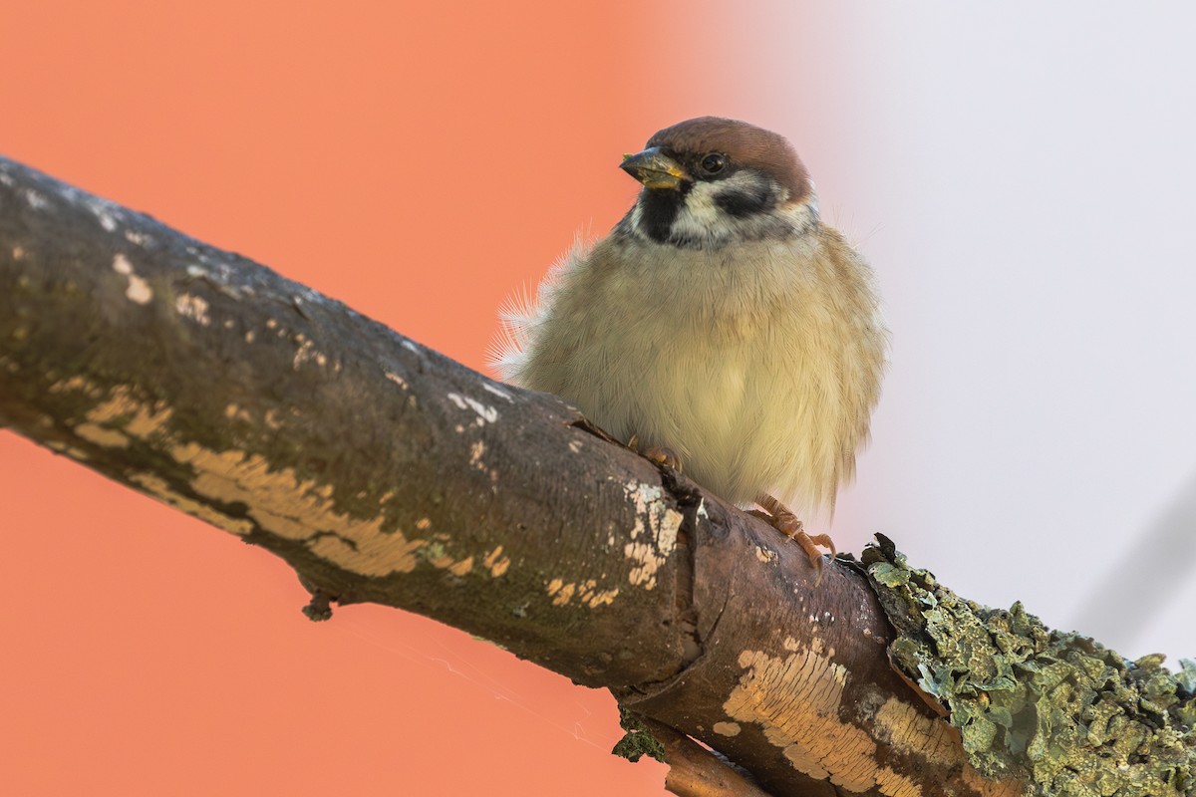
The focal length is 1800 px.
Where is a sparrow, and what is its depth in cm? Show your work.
Position in the image: (714, 324)
Opposite edges: (621, 166), (832, 557)
Apparent size = sqrt((832 - 621)**2 + (557 - 166)**2) = 444 px
Real size ~ 7.5 cm
Distance = focal length * real size / apparent size = 1800 * 7.5 / 444 = 30.4 cm
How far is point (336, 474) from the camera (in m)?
0.20
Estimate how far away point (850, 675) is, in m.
0.25
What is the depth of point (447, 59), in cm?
34.2
